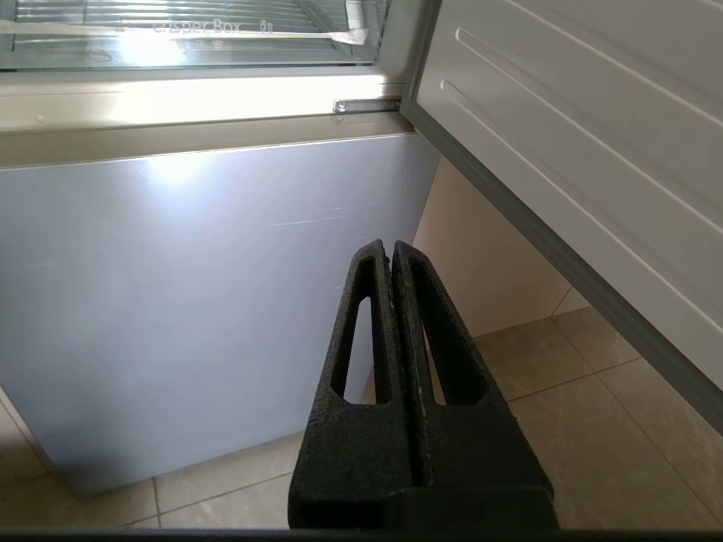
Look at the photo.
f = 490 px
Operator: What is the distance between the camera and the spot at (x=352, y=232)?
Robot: 719 millimeters.
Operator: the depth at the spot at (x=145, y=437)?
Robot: 861 millimeters.
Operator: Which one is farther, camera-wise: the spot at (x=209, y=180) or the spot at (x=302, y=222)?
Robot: The spot at (x=302, y=222).
